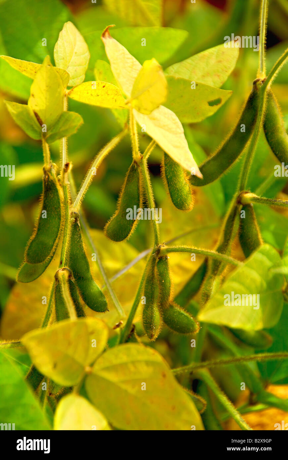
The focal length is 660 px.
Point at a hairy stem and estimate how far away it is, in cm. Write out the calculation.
Position in the image: (95, 166)
Endpoints: (73, 207), (124, 128)
Span in the image = √((124 - 73)² + (207 - 128)²) = 94 px
True span ≈ 3.9 cm
Distance = focal length × true span / span in the image = 660 × 3.9 / 94 = 27.4 cm
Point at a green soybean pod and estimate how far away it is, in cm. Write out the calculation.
Position in the image: (231, 141)
Endpoints: (201, 186), (261, 81)
Span in the image = √((261 - 201)² + (186 - 81)²) = 121 px
True span ≈ 5.2 cm
Distance = focal length × true span / span in the image = 660 × 5.2 / 121 = 28.4 cm
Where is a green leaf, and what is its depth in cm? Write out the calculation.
Position in the image: (139, 391)
Endpoints: (94, 364), (202, 427)
Span in the image = √((202 - 94)² + (427 - 364)²) = 125 px
True span ≈ 4.4 cm
Distance = focal length × true span / span in the image = 660 × 4.4 / 125 = 23.2 cm
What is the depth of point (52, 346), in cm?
22.1
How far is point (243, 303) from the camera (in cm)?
23.7
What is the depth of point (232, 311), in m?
0.23
